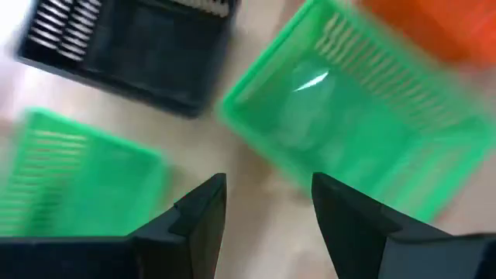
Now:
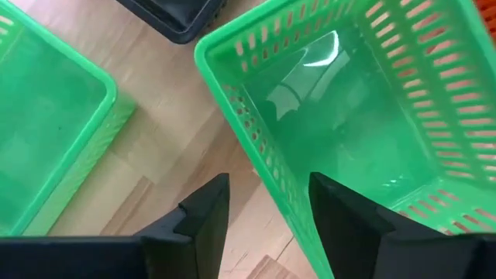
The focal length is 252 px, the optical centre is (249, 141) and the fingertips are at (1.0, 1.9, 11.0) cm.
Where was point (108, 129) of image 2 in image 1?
[159, 188]
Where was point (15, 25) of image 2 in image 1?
[87, 139]
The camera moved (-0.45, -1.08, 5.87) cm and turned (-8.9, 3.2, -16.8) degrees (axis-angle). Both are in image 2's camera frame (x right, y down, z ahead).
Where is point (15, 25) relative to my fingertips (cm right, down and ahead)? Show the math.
Same point in image 1: (87, 139)
Lens distortion: small
Corrected for the turn = (87, 139) rotated by (8.9, -3.2, 16.8) degrees = (75, 47)
Parallax in x = 75 - 15 = 60 px
Pixels from centre = 75 - 249 = -174 px
Depth = (focal length × move right - pixels from centre × move ahead) / parallax = (252 × (-0.45) - (-174) × 5.87) / 60 = (-113.4 - (-1021.38)) / 60 = 907.98 / 60 = 15.1 cm
Right of the camera ≈ -14.2 cm
Down from the camera ≈ -7.0 cm
From the fingertips = (right, down, depth) - fingertips = (-14.2, -7.0, 15.1) - (1.0, 1.9, 11.0) = (-15.2, -8.9, 4.1) cm
Would closing now pinch that exact spot? no
